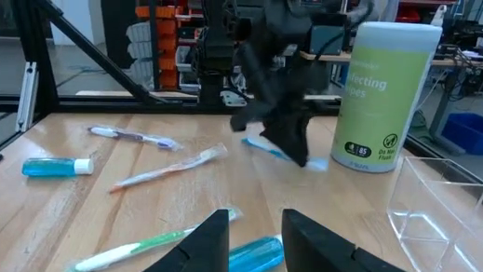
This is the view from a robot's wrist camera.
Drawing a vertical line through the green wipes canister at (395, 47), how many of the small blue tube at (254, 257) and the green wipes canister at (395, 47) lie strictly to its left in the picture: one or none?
one
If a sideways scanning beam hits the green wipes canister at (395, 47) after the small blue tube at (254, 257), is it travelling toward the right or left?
right
